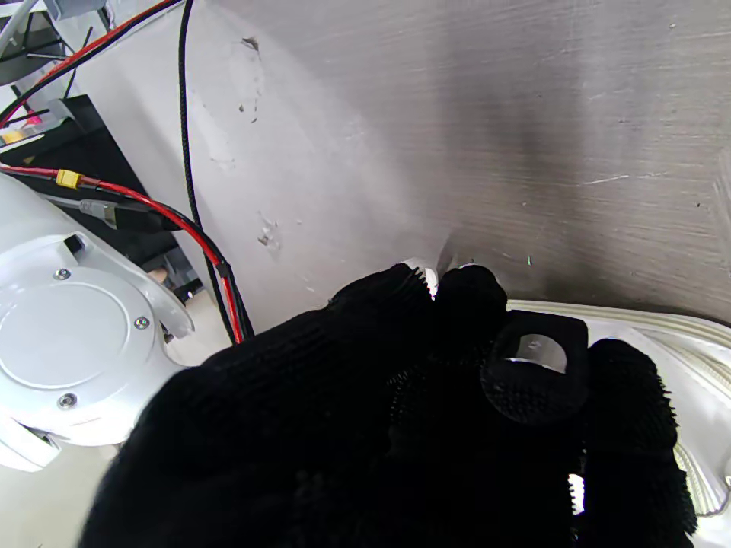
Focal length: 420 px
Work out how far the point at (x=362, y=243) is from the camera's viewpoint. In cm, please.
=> 40.3 cm.
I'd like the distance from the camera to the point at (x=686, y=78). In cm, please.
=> 15.4 cm.
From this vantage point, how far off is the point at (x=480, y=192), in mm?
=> 260 mm.
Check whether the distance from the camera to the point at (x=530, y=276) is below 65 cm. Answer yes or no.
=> Yes.
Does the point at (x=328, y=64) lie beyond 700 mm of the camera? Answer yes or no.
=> No.
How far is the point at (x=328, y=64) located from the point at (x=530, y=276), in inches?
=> 8.0 in.
